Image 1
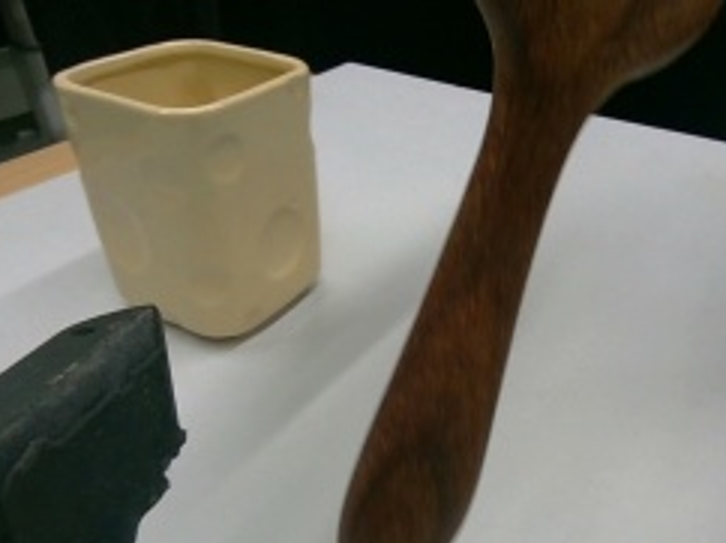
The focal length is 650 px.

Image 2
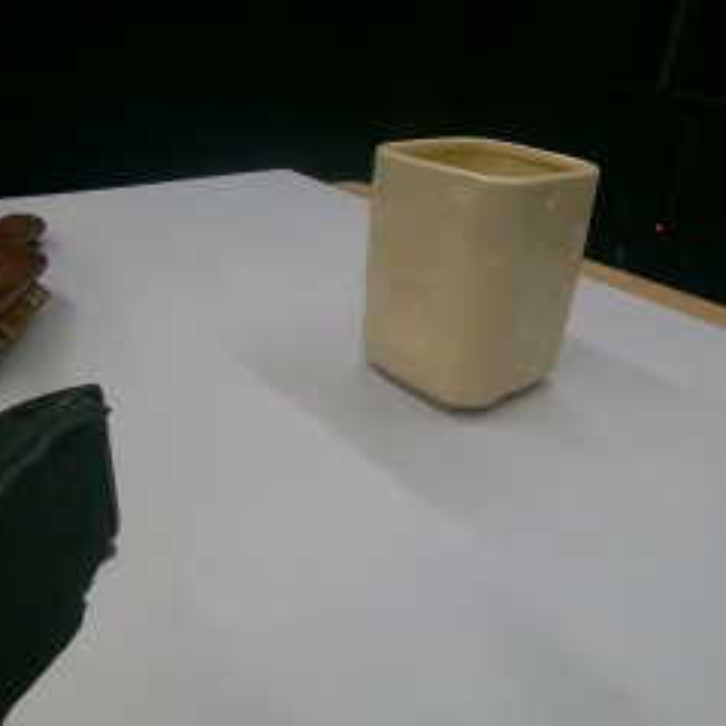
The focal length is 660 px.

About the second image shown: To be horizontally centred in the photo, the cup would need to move left.
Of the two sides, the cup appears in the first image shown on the left.
